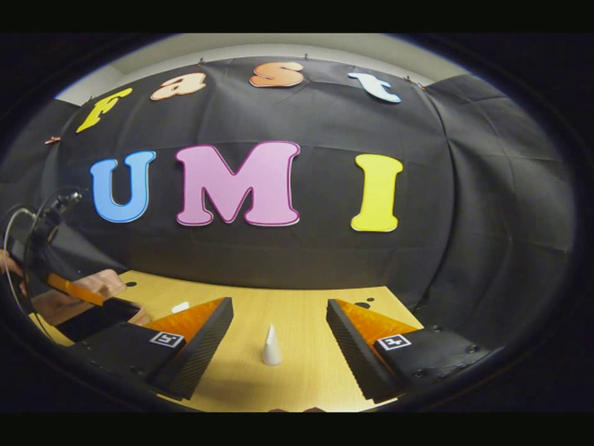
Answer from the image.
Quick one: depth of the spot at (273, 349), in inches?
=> ~10.5 inches
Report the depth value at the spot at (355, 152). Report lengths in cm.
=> ~53.0 centimetres
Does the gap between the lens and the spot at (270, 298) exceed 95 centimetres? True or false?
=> false
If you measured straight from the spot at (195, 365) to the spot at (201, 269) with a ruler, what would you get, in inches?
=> ~23.9 inches
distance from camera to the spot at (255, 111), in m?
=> ~0.478 metres
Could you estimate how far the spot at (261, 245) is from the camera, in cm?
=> ~57.0 centimetres
